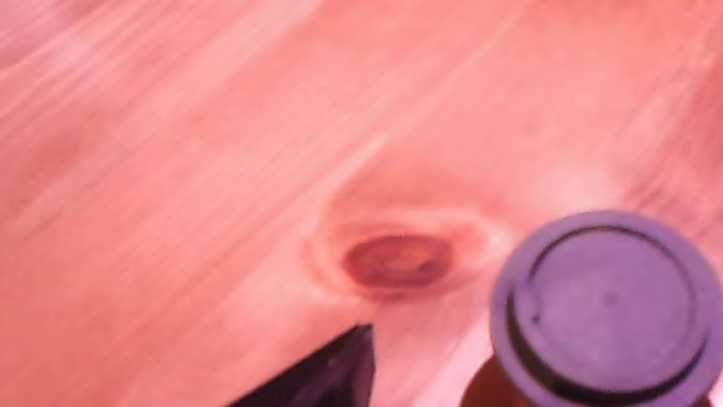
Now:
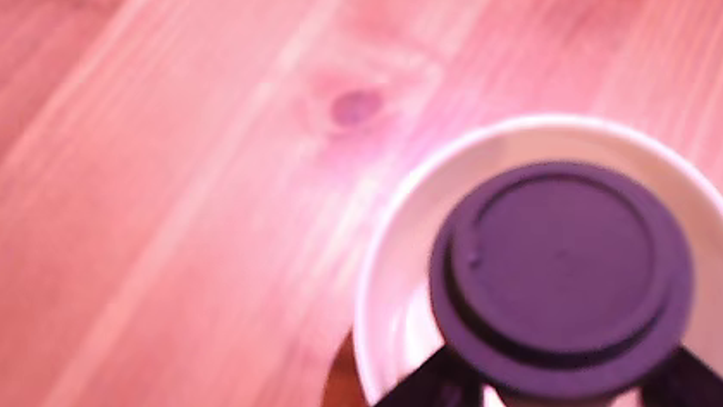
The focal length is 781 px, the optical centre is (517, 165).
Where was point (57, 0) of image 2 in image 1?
[710, 246]
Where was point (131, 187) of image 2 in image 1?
out of view
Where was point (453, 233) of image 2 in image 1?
moved
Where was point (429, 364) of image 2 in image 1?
on the gripper
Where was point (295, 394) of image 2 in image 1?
out of view
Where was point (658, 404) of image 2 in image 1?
on the gripper
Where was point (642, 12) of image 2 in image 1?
out of view
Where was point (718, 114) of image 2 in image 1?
out of view
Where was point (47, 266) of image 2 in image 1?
out of view
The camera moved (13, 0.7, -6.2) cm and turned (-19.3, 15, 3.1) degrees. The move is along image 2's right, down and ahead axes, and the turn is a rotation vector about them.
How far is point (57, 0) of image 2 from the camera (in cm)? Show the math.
In image 1: (710, 246)
Lens distortion: small
Corrected for the turn = (710, 246) rotated by (19.3, -15, -3.1) degrees = (499, -26)
Parallax in x = 499 − 57 = 442 px
Pixels from centre = 499 − 517 = -18 px
Depth = (focal length × move right − pixels from centre × move ahead) ÷ parallax = (781 × 13 − (-18) × (-6.2)) ÷ 442 = (10153 − 111.6) ÷ 442 = 10041.4 ÷ 442 = 22.7 cm
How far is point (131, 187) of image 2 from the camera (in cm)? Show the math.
In image 1: out of view, so can't triangulate
Estimated depth ≈ 21.9 cm
